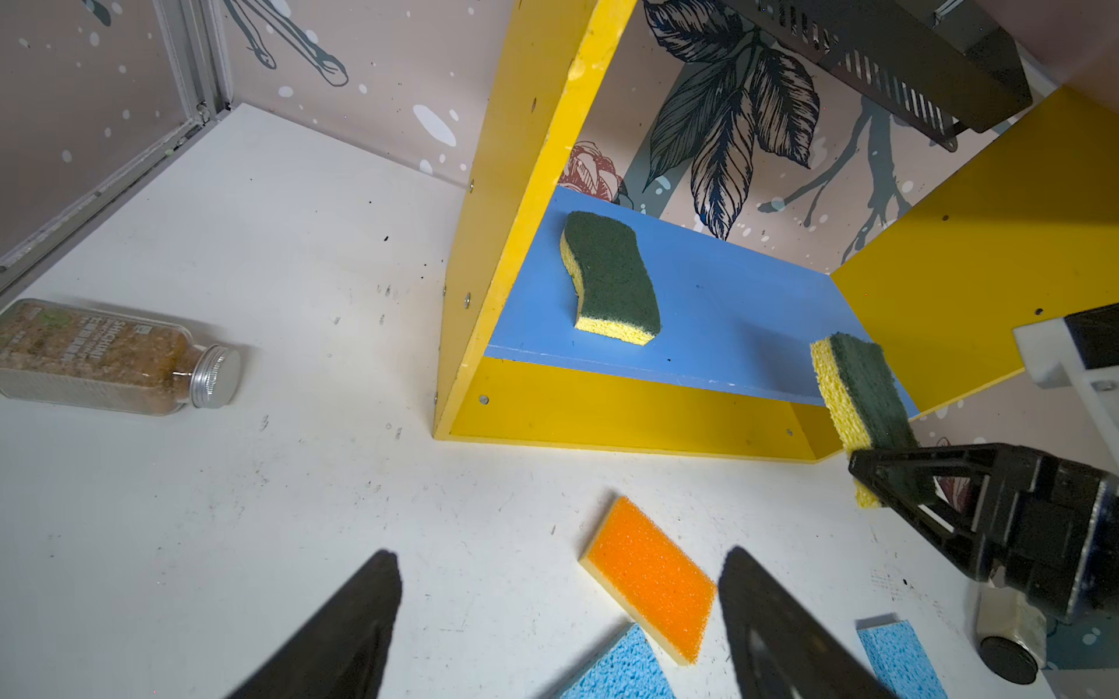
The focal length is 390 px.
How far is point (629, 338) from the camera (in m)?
0.308
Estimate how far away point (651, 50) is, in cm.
48.8
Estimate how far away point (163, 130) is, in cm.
47.2
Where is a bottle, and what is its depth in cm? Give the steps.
Location: (109, 357)
Endpoints: (113, 410), (125, 314)
Span in the image = √((125 - 113)² + (410 - 314)²) = 97 px
Physical span ≈ 6.1 cm
Distance from the camera = focal length · physical span / span in the image = 390 · 6.1 / 97 = 24.5 cm
